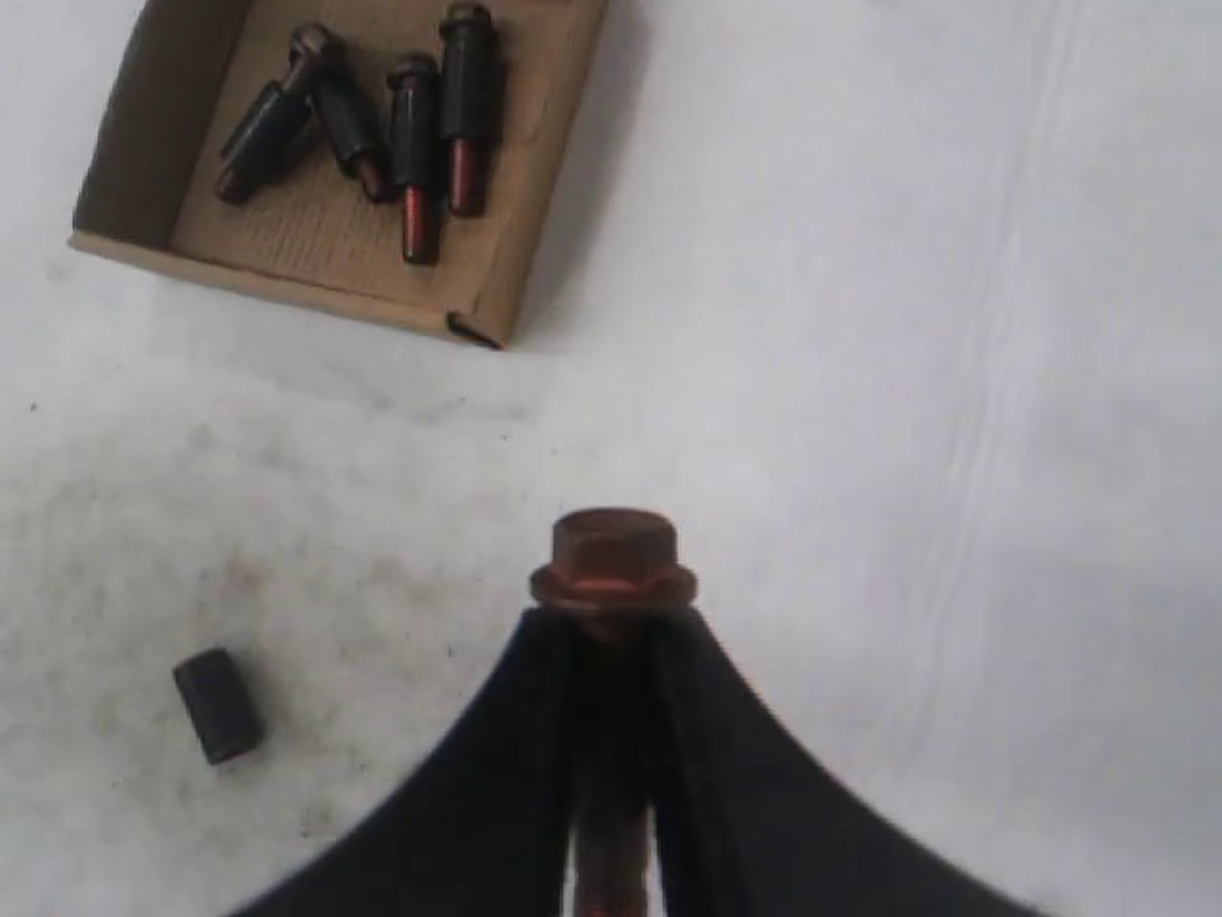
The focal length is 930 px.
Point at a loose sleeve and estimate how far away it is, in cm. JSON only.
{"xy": [220, 705], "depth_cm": 30.5}
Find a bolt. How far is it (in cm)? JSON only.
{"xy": [611, 558], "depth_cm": 10.5}
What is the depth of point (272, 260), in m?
0.347
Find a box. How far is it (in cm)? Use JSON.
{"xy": [289, 287], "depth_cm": 29.7}
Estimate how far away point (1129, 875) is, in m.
0.239
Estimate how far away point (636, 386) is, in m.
0.301
